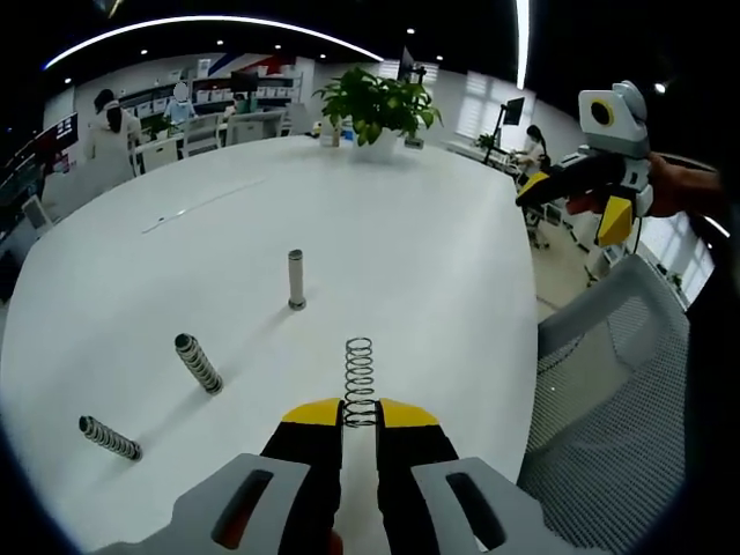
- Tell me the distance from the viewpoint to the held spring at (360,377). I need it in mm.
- about 178 millimetres
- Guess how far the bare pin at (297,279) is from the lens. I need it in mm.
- about 199 millimetres
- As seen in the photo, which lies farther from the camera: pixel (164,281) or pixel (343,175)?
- pixel (343,175)
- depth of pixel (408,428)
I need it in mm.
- about 76 millimetres
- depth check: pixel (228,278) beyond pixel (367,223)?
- no
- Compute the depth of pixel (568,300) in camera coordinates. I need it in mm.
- about 1753 millimetres
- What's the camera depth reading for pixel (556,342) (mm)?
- about 222 millimetres
